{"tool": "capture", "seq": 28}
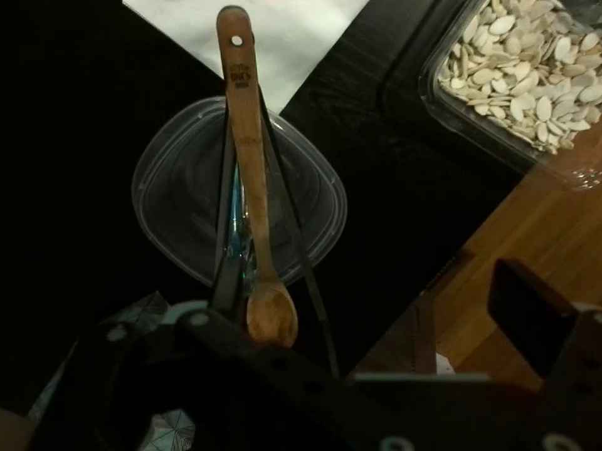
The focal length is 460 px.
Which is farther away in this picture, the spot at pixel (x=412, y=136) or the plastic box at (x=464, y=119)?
spot at pixel (x=412, y=136)

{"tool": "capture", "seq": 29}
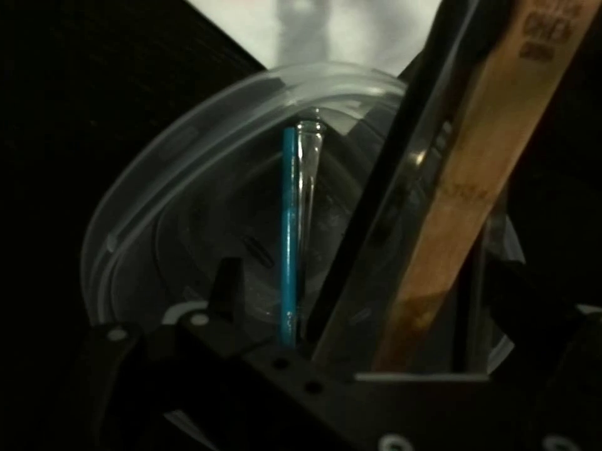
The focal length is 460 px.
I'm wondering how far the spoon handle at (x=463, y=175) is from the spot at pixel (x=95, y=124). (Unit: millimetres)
172

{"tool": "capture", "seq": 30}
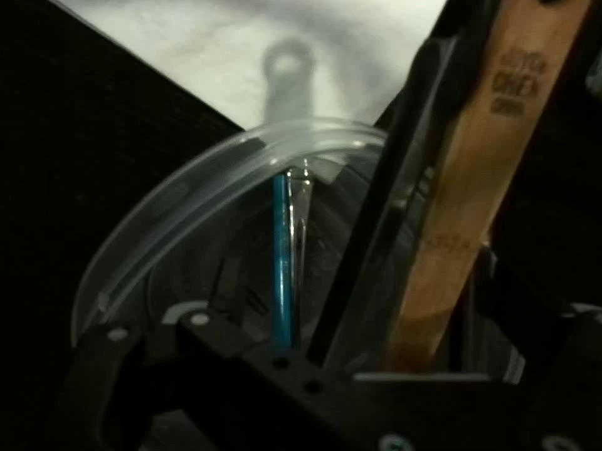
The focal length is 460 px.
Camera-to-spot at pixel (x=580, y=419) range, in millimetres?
77

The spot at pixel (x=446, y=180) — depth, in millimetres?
126

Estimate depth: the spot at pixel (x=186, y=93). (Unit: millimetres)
217

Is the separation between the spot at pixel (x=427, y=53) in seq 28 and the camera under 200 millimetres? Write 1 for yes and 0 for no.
0

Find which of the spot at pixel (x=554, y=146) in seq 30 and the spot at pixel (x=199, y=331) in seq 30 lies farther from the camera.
spot at pixel (x=554, y=146) in seq 30

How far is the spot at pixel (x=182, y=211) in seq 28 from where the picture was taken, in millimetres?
442

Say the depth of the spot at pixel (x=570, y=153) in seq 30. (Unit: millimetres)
264

